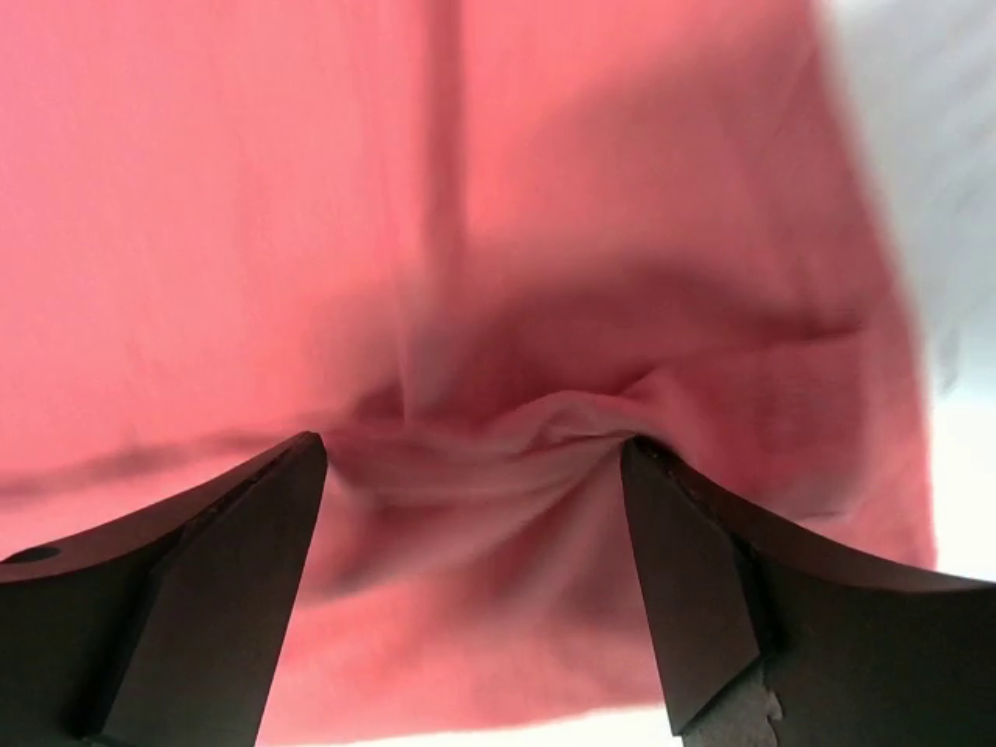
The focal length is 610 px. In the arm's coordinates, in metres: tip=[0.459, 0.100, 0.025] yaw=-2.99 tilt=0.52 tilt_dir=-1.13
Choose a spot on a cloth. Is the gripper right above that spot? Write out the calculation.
Cloth: pixel (483, 241)
Going straight down, the gripper lands at: (476, 442)
Offset right in the picture ≈ 0.000 m
Offset up in the picture ≈ 0.049 m
Picture right, in the arm's axes = (cos(yaw), sin(yaw)) = (cos(-2.99), sin(-2.99)) = (-0.989, -0.151)
Picture up, in the arm's axes = (-sin(yaw), cos(yaw)) = (0.151, -0.989)
Move = offset right × picture right + offset up × picture up = 0.000 × (-0.989, -0.151) + 0.049 × (0.151, -0.989) = (0.007, -0.048) m
Target = tip + move = (0.459, 0.100) + (0.007, -0.048) = (0.466, 0.052) m
Length of the move = √(0.007² + (-0.048)²) = 0.049 m
Lined up (within 0.02 m)? 0.049 ≥ 0.02, so no
